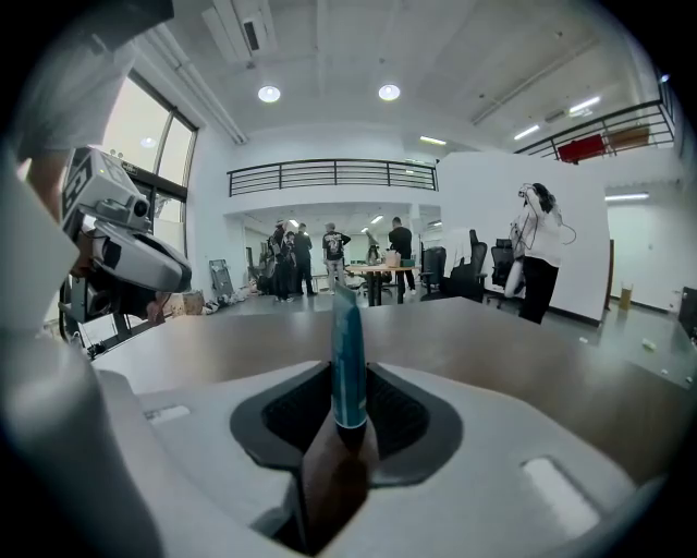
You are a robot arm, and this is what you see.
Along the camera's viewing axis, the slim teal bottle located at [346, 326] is 0.3 ft out.
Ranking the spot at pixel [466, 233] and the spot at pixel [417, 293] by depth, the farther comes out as the spot at pixel [417, 293].
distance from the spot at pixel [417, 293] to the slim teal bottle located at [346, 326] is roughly 12.5 ft
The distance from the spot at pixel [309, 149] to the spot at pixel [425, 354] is 17.7 ft.
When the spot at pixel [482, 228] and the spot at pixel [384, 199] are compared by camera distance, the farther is the spot at pixel [384, 199].
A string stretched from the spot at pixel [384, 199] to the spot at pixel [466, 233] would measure 10.0 ft.
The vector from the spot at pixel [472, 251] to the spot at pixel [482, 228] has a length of 7.0 ft.
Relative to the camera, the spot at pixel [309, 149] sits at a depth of 12.5 ft.
